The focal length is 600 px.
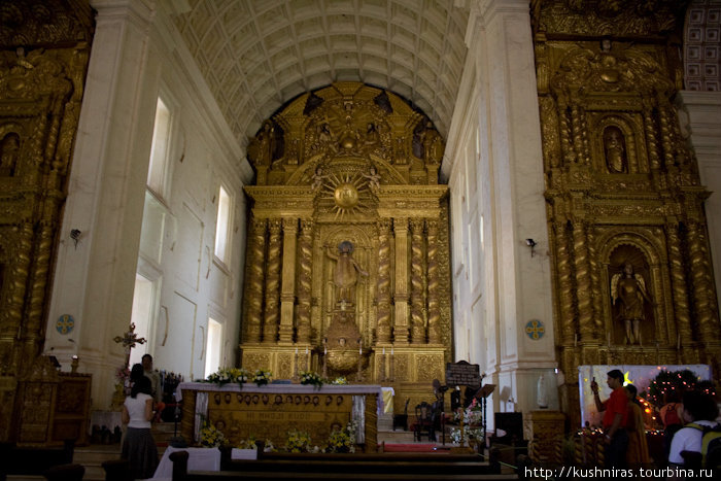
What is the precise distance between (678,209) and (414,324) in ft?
33.7

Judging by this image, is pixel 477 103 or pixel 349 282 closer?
pixel 477 103

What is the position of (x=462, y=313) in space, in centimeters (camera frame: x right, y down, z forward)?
(332, 237, 1938)

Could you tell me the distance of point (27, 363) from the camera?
11391 mm

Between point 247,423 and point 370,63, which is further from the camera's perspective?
point 370,63

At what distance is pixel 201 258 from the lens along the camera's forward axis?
1808cm

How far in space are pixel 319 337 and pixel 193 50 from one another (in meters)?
10.5

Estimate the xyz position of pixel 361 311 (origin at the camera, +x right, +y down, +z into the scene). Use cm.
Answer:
(2, 259, 2186)

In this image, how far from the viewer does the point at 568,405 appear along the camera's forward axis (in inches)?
420

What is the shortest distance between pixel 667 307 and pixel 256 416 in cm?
861

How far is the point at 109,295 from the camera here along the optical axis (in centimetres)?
1169

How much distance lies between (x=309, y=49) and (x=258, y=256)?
7761 mm

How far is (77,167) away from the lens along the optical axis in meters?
12.3

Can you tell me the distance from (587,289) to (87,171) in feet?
34.2

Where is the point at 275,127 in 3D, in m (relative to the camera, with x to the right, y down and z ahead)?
(-3.37, -4.50, 23.78)

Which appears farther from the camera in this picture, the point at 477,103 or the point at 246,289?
the point at 246,289

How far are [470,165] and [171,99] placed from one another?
8648mm

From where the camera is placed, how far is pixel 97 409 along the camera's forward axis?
11.1 m

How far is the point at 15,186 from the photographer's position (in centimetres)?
1272

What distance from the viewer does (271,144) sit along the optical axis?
2353 centimetres

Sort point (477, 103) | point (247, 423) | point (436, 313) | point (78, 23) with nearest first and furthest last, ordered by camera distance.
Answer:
point (247, 423), point (78, 23), point (477, 103), point (436, 313)

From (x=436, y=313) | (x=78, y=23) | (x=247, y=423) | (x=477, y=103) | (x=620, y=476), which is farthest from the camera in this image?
(x=436, y=313)

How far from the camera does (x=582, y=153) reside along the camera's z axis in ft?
43.1
